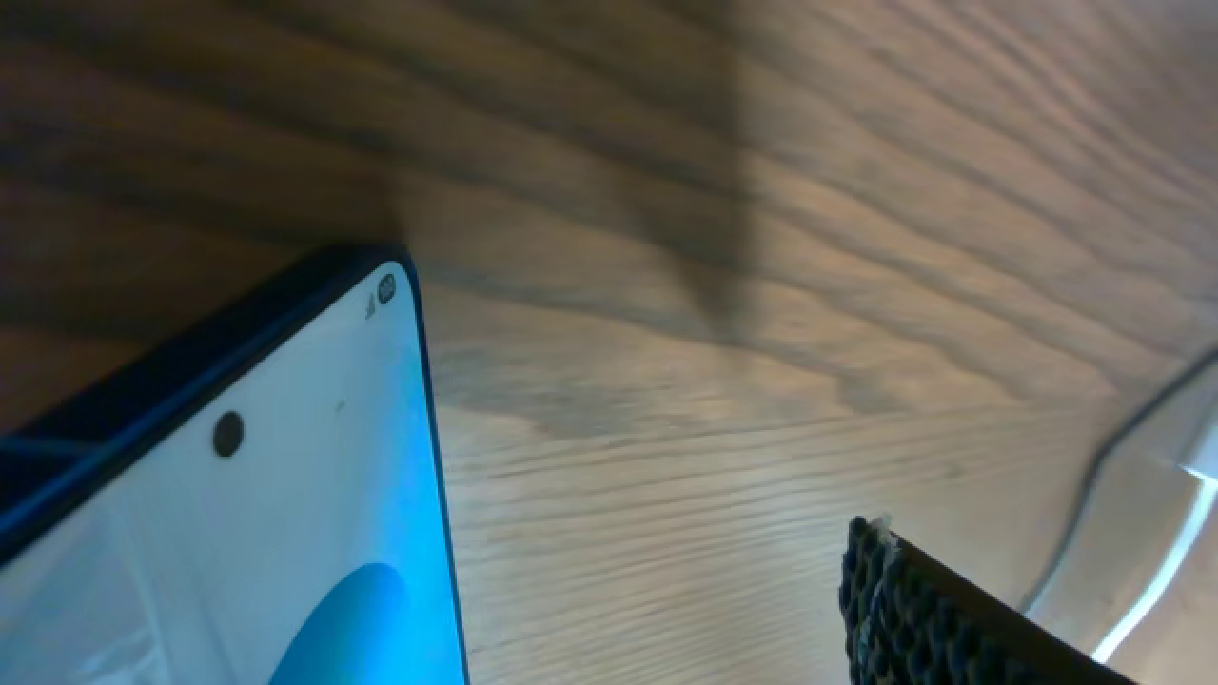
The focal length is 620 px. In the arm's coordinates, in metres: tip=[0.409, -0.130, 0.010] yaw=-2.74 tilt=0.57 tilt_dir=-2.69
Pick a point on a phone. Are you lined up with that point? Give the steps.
Phone: at (145, 592)
Spot straight below the gripper: (545, 487)
Offset right in the image ≈ -0.049 m
Offset up in the image ≈ 0.036 m, ignoring height (the point only appears below the landing spot because of the viewpoint)
Image right, in the arm's axes = (cos(yaw), sin(yaw)) = (cos(-2.74), sin(-2.74)) = (-0.920, -0.391)
Image up, in the arm's axes = (-sin(yaw), cos(yaw)) = (0.391, -0.920)
Move = offset right × image right + offset up × image up = -0.049 × (-0.920, -0.391) + 0.036 × (0.391, -0.920) = (0.059, -0.014) m
Goal = tip + move = (0.409, -0.130) + (0.059, -0.014) = (0.468, -0.144) m
Length of the move = √(0.059² + (-0.014)²) = 0.061 m
Lined up (within 0.02 m)? 0.061 ≥ 0.02, so no
